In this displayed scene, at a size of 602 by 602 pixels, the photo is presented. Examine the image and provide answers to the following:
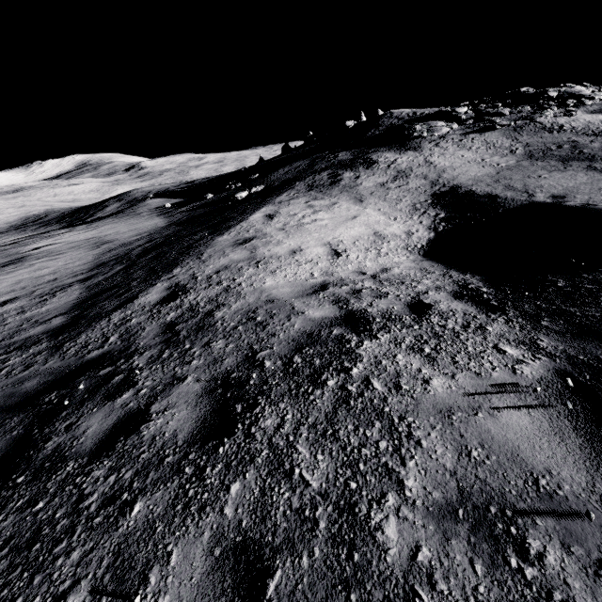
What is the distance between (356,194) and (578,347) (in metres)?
11.6

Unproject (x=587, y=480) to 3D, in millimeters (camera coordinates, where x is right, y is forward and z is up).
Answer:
(1728, 1816, -1081)

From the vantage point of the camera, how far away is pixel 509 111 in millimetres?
21703

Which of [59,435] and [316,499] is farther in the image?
[59,435]

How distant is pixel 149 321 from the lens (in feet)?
18.2

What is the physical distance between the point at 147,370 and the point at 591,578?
4.29 meters

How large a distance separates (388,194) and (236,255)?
27.3 ft

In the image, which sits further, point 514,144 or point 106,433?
point 514,144

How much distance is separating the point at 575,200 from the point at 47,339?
1431 centimetres

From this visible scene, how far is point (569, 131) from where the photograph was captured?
56.3ft

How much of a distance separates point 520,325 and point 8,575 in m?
5.30

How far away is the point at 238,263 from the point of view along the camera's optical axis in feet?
24.3

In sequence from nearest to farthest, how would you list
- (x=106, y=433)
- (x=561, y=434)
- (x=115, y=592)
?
(x=115, y=592) < (x=561, y=434) < (x=106, y=433)

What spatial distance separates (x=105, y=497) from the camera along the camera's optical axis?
7.68 feet

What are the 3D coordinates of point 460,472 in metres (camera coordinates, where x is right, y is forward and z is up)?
(1.06, 1.99, -1.14)

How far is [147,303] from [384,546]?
593cm

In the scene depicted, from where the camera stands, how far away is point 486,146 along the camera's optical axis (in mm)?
17750

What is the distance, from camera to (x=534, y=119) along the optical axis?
773 inches

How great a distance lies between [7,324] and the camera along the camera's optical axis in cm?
701

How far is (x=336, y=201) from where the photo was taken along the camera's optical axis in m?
13.0

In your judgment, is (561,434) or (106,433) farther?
(106,433)

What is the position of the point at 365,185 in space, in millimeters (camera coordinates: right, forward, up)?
(3114, 14547, 5569)

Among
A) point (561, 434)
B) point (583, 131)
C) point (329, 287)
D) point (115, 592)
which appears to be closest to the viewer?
point (115, 592)
